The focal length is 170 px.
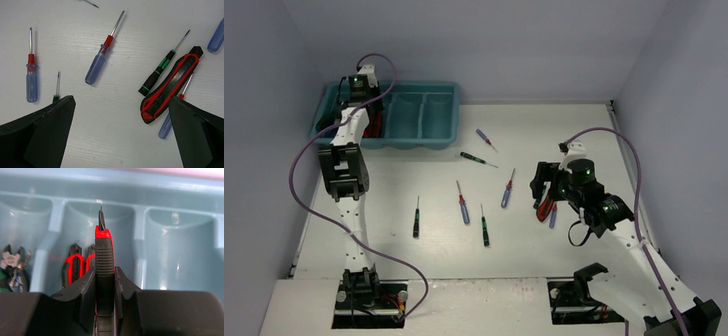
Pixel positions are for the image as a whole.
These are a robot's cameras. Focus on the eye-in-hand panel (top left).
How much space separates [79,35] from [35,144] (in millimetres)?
299

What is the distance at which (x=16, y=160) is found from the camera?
0.07 m

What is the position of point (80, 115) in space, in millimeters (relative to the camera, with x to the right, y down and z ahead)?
(-63, 61, 344)

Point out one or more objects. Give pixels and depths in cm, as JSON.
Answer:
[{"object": "green-and-black screwdriver", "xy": [159, 71], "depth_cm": 29.7}, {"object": "blue-handled screwdriver", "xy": [166, 125], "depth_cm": 29.2}]

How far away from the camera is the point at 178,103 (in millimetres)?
121

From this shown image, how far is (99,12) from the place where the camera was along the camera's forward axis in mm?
346

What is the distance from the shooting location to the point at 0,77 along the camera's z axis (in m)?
0.40

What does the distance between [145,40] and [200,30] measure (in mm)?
98

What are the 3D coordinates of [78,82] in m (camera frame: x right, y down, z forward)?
(-0.067, -0.003, 0.349)

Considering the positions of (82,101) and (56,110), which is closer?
(56,110)

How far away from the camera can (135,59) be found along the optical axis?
32.1cm

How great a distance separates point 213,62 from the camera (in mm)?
284

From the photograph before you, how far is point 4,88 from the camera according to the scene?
0.40 meters

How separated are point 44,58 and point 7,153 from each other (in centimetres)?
33.6

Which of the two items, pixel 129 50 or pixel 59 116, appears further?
pixel 129 50

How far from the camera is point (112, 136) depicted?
0.33 metres

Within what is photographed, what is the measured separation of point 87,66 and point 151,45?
0.13 metres
